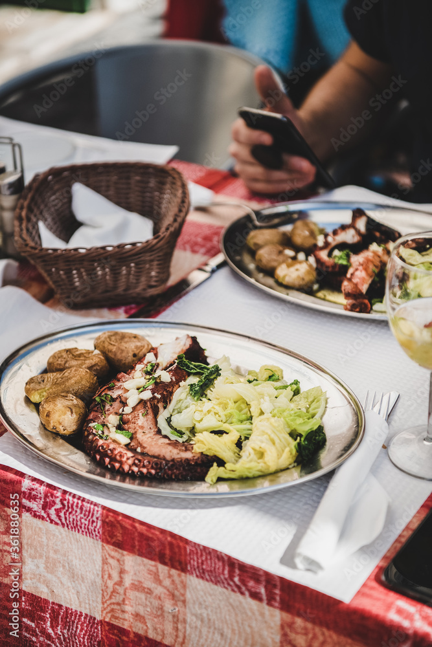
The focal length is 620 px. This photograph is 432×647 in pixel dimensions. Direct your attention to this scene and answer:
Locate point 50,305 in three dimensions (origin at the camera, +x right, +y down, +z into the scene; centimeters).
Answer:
(-33, -4, 124)

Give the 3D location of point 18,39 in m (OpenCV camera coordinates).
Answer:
(-2.23, -3.21, 7.00)

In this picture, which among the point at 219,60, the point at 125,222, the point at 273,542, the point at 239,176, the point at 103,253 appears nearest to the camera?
the point at 273,542

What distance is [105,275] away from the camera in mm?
1162

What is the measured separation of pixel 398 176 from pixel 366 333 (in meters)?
2.49

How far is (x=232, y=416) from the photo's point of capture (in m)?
0.81

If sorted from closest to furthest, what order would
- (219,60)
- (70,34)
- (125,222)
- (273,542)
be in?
(273,542)
(125,222)
(219,60)
(70,34)

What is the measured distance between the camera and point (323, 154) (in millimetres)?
2041

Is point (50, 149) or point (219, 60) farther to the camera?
point (219, 60)

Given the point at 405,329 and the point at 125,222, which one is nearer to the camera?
the point at 405,329

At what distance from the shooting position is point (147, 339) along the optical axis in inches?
41.4

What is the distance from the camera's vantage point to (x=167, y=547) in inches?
28.3

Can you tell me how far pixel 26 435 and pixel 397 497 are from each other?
1.58ft

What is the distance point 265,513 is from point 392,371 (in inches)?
15.6

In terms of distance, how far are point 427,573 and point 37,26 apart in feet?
27.0

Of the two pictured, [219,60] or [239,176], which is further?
[219,60]

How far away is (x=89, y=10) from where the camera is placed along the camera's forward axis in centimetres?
819

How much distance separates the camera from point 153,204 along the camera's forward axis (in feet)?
4.82

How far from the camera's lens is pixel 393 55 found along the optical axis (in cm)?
194

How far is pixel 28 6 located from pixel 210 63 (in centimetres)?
707

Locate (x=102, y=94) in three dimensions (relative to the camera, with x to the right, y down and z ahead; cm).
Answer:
(-46, -94, 254)

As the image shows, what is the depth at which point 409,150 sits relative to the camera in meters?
2.78

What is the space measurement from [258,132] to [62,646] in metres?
1.27
